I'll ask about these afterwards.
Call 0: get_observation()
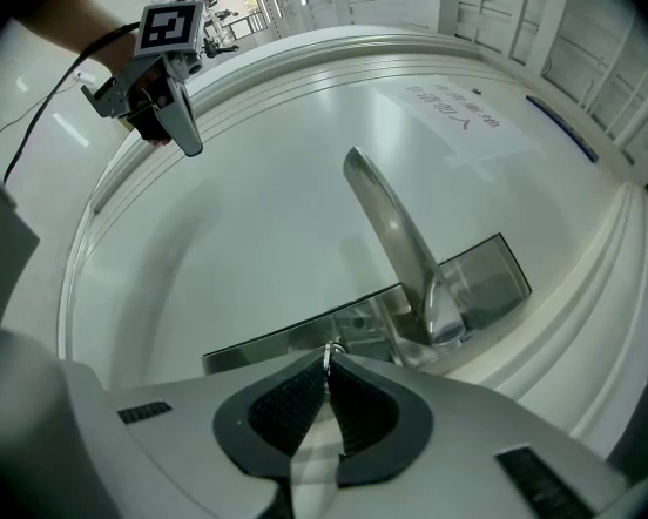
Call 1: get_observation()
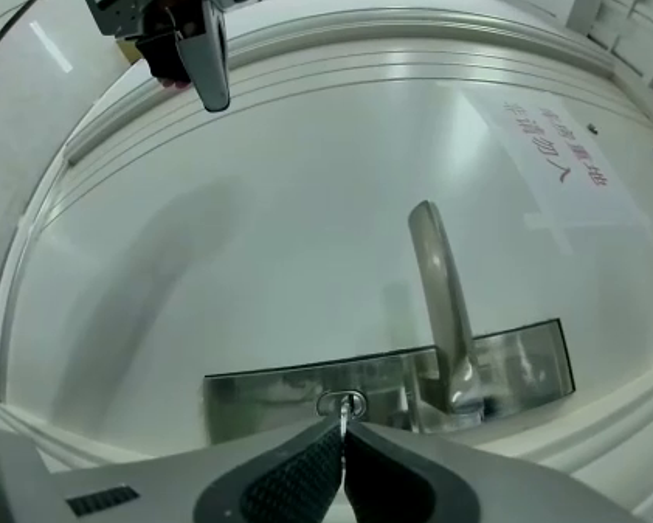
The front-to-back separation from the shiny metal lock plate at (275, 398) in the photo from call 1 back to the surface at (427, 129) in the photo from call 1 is 122 millimetres.
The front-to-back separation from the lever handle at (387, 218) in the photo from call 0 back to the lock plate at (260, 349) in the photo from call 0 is 49 millimetres.
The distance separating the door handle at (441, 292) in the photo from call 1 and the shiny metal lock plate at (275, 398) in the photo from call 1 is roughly 147 millimetres.
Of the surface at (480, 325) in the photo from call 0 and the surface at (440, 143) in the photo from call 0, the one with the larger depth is the surface at (440, 143) in the photo from call 0.
